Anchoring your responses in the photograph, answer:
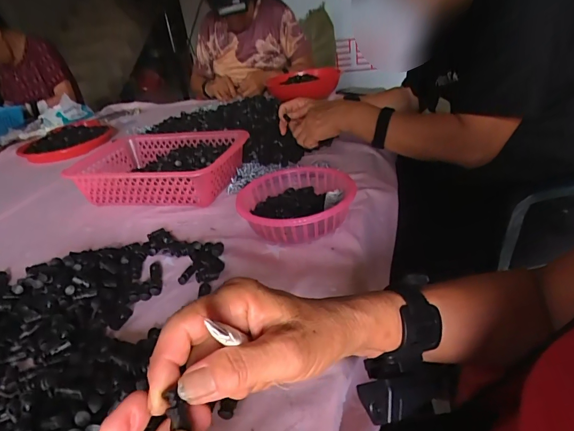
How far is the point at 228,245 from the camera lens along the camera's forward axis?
1.751 ft

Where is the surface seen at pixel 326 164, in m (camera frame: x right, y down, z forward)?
(0.075, -0.097, 0.740)

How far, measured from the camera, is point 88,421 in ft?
0.978

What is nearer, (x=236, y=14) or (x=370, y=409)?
(x=370, y=409)

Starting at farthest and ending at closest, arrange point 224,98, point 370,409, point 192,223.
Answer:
point 224,98 → point 192,223 → point 370,409

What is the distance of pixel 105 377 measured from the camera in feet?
1.088

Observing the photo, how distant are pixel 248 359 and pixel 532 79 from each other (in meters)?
0.582

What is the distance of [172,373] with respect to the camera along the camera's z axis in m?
0.204

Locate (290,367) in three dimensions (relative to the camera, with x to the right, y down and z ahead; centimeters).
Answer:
(0.2, 8.3, 21.5)

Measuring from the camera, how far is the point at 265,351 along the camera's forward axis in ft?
0.695

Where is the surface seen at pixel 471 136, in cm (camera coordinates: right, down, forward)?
(28.9, -12.4, 61.0)

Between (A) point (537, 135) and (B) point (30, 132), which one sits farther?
(B) point (30, 132)

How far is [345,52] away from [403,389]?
205.0 centimetres

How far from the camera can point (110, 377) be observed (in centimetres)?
33.3

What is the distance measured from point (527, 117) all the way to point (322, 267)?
1.328 feet

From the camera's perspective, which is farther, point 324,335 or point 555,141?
point 555,141

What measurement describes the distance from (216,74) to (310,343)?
129.4 cm

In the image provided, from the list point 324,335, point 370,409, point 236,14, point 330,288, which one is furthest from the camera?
point 236,14

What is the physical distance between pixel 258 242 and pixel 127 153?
41.9cm

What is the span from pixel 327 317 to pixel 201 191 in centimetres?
42.5

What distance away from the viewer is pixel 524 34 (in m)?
0.527

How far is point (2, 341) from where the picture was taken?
41.8 cm

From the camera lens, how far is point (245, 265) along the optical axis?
48.8 centimetres
